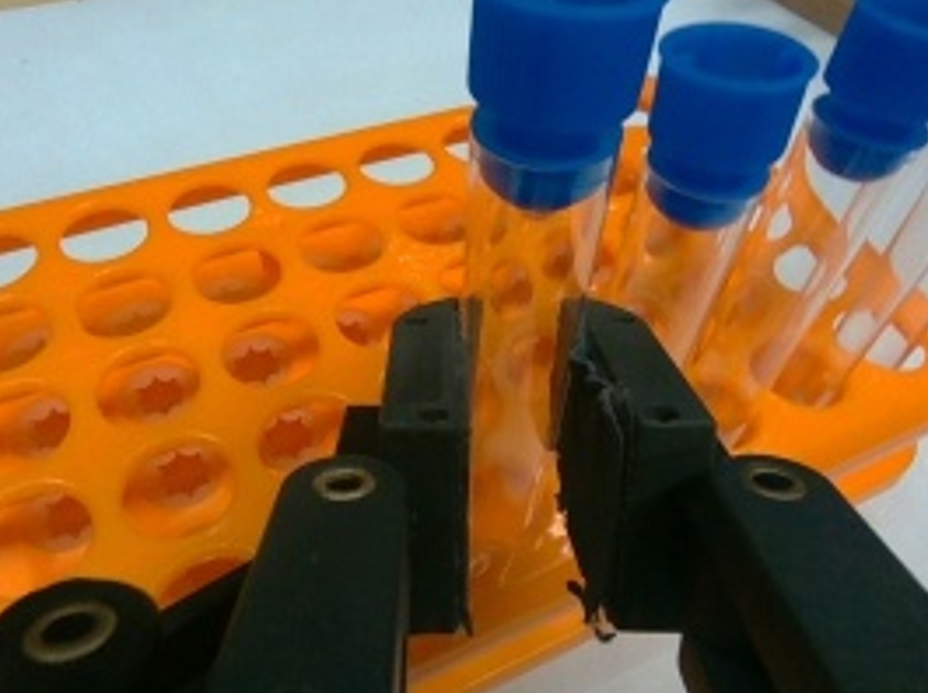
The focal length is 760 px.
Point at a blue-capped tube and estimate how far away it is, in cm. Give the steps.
Pixel: (737, 68)
Edges: (640, 312), (748, 27)
Span in pixels = √((748 - 640)² + (312 - 27)²) = 305 px
Real span ≈ 3.4 cm
Distance = focal length × real span / span in pixels = 760 × 3.4 / 305 = 8.5 cm
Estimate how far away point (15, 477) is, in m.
0.12
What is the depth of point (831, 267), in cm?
11.0
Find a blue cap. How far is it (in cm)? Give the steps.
Pixel: (569, 43)
Edges: (469, 47), (636, 98)
Span in pixels = √((636 - 469)² + (98 - 47)²) = 175 px
Real span ≈ 1.5 cm
Distance = focal length × real span / span in pixels = 760 × 1.5 / 175 = 6.5 cm
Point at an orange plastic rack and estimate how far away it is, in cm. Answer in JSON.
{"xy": [22, 393], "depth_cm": 13.5}
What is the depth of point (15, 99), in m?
0.28
